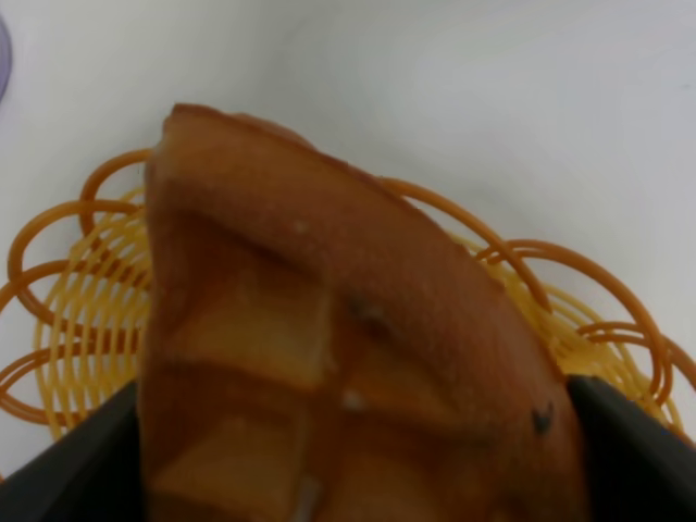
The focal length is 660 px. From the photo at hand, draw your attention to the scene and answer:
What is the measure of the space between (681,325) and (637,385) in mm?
24

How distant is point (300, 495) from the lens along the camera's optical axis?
0.283ft

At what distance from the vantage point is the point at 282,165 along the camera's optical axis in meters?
0.089

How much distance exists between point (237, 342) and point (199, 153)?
0.083 feet

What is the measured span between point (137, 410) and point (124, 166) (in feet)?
0.489

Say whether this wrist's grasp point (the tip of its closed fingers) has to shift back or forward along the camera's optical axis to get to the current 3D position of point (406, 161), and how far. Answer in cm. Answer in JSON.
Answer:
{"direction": "forward", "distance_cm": 8.9}

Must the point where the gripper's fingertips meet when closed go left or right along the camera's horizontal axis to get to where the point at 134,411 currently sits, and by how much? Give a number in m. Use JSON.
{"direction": "left", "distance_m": 0.037}

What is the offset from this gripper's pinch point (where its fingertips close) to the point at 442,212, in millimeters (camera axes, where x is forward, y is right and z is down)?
(84, 26, -45)

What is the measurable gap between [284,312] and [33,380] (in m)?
0.171

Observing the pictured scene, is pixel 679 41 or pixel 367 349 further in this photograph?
pixel 679 41

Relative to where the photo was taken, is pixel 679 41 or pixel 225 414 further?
pixel 679 41

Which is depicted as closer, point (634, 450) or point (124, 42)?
point (634, 450)

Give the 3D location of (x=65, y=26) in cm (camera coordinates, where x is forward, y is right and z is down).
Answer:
(24.0, -10.2, -8.4)

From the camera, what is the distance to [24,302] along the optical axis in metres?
0.227

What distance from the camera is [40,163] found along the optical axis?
233 mm

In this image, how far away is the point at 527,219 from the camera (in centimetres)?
20.0

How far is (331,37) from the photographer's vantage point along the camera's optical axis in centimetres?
22.0

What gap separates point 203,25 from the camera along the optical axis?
0.752 ft

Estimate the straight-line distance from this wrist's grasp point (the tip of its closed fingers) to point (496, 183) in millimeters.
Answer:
108

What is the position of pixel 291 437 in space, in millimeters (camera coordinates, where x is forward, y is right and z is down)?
(85, -7, 23)

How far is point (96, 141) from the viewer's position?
230 mm

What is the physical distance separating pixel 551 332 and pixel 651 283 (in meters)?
0.035

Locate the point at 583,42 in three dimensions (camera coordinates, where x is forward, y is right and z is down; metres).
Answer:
(0.204, 0.071, -0.067)

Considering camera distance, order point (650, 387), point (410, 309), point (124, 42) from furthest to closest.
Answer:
point (124, 42), point (650, 387), point (410, 309)

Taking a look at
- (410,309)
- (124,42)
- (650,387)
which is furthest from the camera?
(124,42)

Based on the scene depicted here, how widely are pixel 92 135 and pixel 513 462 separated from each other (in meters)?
0.196

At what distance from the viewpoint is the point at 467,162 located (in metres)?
0.206
